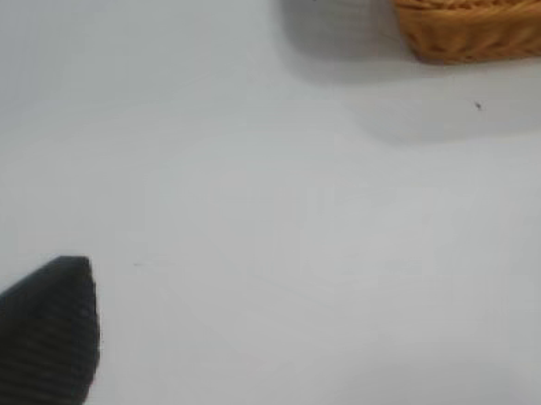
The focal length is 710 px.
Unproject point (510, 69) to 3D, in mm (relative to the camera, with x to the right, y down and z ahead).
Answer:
(152, -85, 434)

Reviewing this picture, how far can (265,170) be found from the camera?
1.338ft

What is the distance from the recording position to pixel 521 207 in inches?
15.03

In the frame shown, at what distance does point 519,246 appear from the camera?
36.9 centimetres

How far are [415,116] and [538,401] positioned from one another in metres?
0.175

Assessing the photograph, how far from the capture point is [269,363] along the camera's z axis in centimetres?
34.9

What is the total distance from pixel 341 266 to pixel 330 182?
5.3 cm

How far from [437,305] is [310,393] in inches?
3.02

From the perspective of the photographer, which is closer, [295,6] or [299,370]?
[299,370]

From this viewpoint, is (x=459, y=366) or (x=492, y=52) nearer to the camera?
(x=459, y=366)

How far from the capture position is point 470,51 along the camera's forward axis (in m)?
0.421

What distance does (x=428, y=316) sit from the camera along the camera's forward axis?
35.3 centimetres

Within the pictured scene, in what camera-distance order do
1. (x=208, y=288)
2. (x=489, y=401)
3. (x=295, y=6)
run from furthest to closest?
(x=295, y=6) → (x=208, y=288) → (x=489, y=401)

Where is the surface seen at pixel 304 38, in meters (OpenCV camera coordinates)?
(0.022, -0.108, 0.463)

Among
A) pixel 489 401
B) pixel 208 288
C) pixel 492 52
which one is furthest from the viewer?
pixel 492 52

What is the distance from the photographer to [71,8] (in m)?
0.490

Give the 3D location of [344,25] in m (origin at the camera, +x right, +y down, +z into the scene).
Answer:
(0.049, -0.119, 0.467)

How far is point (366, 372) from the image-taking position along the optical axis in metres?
0.341

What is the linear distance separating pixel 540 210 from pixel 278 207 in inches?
5.69

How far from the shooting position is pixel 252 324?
0.359 metres

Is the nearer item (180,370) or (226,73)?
(180,370)

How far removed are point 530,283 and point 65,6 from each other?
35.1 centimetres

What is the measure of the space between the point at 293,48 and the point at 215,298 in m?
0.180
